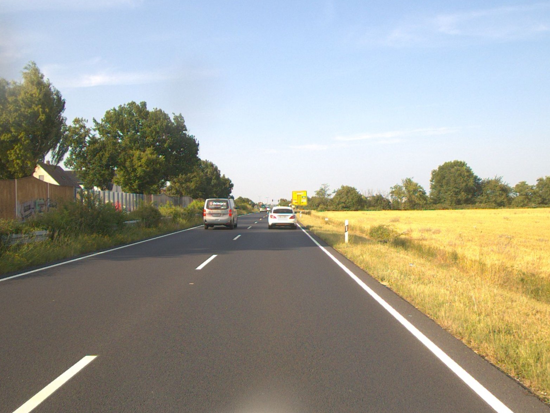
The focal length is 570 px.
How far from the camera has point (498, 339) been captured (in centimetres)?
644

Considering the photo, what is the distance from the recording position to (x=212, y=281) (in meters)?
11.9

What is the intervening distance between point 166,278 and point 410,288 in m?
5.13

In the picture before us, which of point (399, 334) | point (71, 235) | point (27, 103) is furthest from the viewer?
point (27, 103)

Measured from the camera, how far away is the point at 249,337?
22.4ft

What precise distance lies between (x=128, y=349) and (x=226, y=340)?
113 centimetres

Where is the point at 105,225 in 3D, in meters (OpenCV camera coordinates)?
(-6.60, 0.72, 22.34)

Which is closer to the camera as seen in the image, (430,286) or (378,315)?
(378,315)

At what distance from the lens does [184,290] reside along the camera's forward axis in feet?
34.2

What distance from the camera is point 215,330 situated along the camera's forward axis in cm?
713

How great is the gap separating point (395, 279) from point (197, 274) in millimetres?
4314

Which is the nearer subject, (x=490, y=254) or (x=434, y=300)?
(x=434, y=300)

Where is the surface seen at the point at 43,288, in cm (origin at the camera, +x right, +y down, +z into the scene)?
(-435, 146, 1079)

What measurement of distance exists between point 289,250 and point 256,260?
3979 millimetres

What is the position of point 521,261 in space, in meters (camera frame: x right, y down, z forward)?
(8.04, 1.71, 18.36)

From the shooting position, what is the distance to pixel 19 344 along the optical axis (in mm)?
6378

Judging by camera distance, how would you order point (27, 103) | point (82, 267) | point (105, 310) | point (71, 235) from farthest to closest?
point (27, 103)
point (71, 235)
point (82, 267)
point (105, 310)

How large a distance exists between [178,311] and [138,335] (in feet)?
5.19

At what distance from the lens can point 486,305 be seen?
8704mm

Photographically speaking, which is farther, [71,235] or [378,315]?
[71,235]

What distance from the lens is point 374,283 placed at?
11.6 meters

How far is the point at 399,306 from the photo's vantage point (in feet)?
29.2

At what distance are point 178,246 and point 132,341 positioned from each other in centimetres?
1493
